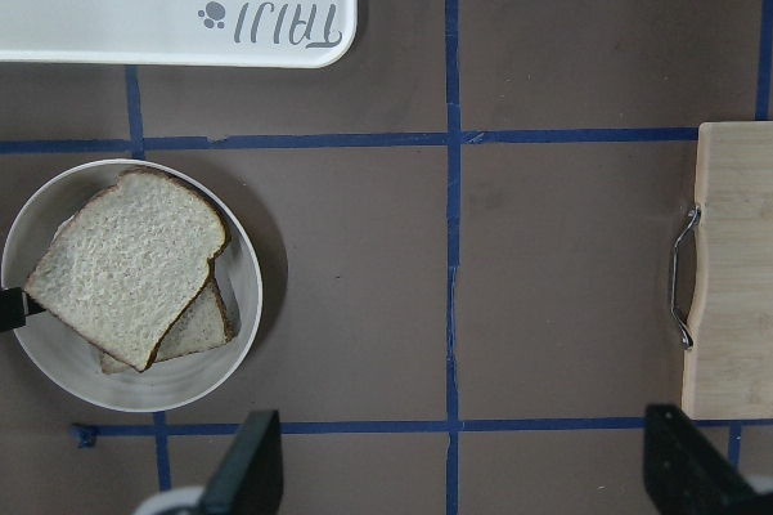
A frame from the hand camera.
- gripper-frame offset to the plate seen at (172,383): 20.5 cm to the left, 11.8 cm down, 30.5 cm forward
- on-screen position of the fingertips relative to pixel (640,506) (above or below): Above
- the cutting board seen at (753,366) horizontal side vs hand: Right
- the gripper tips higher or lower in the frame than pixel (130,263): Lower
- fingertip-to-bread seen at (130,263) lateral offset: 22.1 cm to the left
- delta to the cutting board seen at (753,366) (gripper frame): 25.7 cm to the right, 10.4 cm down, 30.6 cm forward
